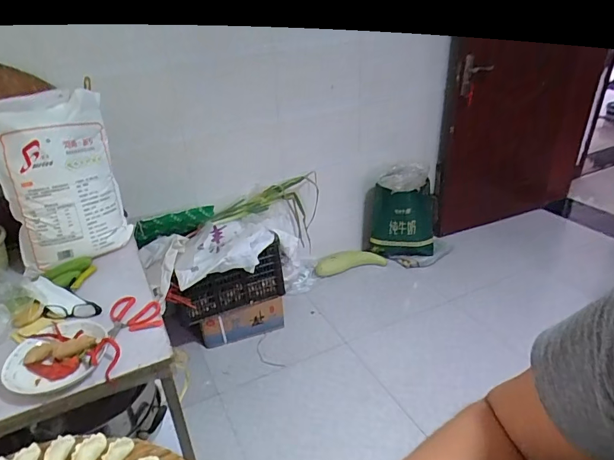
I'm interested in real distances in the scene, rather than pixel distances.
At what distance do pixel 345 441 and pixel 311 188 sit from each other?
120.0 cm

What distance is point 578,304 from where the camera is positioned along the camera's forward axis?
2342 mm

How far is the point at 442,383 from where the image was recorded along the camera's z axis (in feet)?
5.79

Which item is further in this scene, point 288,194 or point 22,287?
point 288,194

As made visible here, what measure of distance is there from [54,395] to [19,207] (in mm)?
572

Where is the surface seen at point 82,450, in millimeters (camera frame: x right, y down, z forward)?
(-313, 309, 562)

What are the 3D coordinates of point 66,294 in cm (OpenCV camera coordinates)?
(-61.9, 16.7, 103.1)

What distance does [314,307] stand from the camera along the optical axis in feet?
7.09

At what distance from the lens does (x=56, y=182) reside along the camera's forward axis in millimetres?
1095

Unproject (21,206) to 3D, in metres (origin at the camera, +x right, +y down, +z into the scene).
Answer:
(-0.775, -0.063, 1.079)

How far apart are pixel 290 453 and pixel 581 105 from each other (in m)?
2.32

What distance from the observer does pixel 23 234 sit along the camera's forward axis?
1109 mm

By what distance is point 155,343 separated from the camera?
0.88 meters

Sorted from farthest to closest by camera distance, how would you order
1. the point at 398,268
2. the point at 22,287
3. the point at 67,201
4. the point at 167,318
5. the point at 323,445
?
the point at 398,268 > the point at 167,318 > the point at 323,445 > the point at 67,201 > the point at 22,287

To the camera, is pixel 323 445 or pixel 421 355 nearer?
pixel 323 445

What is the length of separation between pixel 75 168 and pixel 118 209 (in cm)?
21.7

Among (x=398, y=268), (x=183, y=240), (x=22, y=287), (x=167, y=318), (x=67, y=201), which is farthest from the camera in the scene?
(x=398, y=268)

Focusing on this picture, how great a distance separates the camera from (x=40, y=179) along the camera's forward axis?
1.07 metres

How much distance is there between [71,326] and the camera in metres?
0.89

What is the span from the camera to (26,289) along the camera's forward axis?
3.212 ft

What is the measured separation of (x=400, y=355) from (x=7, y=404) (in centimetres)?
150.6

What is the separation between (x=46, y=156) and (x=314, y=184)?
1.34 meters

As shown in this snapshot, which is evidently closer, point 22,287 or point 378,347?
point 22,287
